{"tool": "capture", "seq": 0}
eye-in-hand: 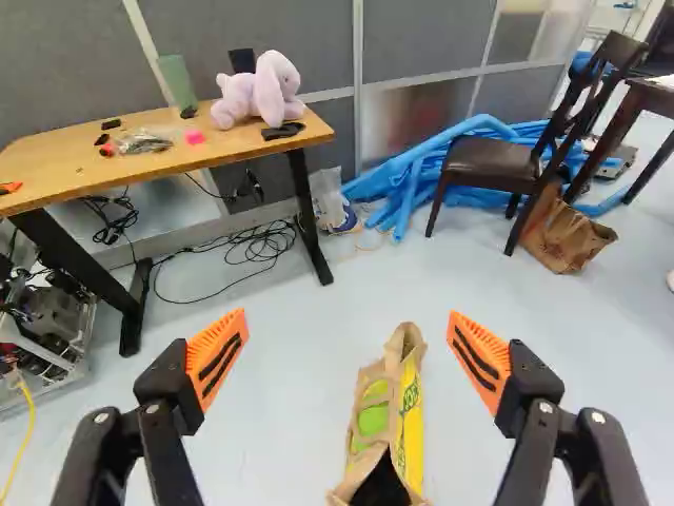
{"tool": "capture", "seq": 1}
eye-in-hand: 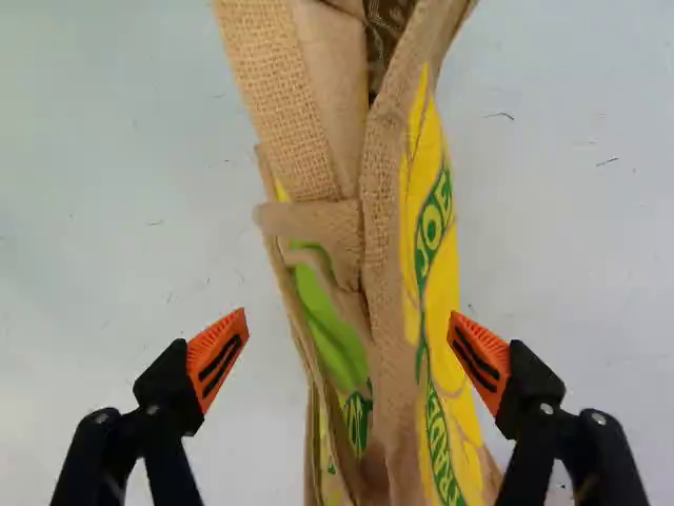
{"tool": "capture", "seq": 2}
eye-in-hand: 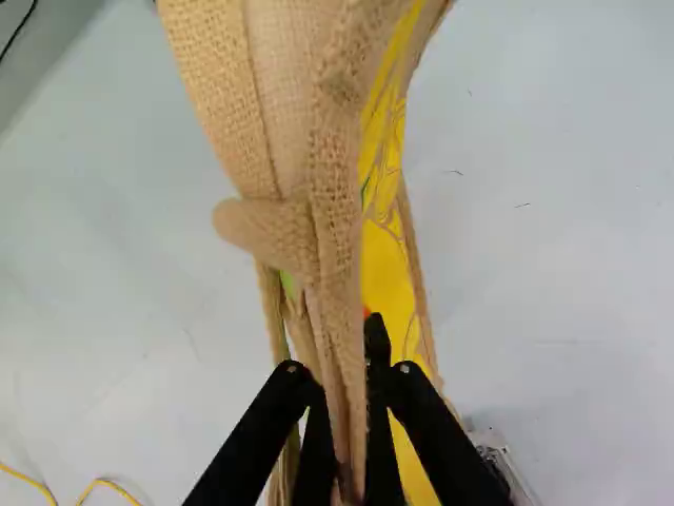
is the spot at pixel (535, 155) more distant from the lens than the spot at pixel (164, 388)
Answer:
no
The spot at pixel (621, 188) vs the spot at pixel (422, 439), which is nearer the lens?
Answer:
the spot at pixel (422, 439)
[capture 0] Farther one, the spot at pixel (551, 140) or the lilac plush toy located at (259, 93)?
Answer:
the spot at pixel (551, 140)
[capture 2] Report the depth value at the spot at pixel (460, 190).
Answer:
538 mm
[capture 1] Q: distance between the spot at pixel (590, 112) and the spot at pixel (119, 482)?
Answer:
553 mm
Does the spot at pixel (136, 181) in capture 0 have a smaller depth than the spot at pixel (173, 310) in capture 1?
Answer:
no
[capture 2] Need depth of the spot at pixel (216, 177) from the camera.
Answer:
540 mm
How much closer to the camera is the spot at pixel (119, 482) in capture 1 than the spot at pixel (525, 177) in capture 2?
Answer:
435 mm
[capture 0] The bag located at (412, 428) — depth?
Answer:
676 mm
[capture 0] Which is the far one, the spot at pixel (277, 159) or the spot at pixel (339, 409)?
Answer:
the spot at pixel (277, 159)
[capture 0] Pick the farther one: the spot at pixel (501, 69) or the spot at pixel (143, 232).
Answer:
the spot at pixel (501, 69)
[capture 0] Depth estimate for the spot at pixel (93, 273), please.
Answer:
898 mm
